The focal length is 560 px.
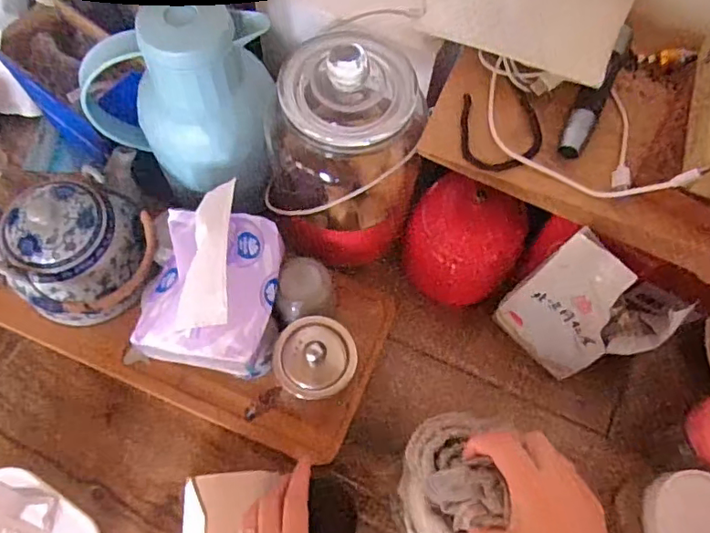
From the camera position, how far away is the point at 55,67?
1.948 feet

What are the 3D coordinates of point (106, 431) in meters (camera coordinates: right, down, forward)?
(-0.255, 0.169, 0.571)

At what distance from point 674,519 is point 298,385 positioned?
1.118ft

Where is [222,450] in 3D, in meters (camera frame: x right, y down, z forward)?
(-0.132, 0.183, 0.554)

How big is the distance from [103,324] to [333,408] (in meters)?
0.26

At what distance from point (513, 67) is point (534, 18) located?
0.05m

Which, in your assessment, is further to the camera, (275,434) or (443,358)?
(443,358)

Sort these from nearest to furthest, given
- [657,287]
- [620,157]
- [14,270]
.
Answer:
[620,157] < [14,270] < [657,287]

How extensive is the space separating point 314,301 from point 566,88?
294 mm

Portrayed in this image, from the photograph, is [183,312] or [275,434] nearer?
[183,312]

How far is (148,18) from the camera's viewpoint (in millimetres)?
454

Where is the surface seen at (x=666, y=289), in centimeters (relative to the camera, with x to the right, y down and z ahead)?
(32.5, 2.4, 58.1)

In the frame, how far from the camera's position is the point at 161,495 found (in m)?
0.54

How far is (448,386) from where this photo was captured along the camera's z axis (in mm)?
586

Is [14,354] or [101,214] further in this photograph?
[14,354]

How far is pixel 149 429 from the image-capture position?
0.57 metres

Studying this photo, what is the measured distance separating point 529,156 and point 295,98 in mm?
198

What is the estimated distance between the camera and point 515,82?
0.47 meters

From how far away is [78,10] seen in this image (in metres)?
0.59

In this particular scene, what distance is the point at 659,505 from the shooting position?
477 mm

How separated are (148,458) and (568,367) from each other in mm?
428

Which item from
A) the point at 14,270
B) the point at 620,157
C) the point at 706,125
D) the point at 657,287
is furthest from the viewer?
the point at 657,287

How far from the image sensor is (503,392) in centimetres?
59.0
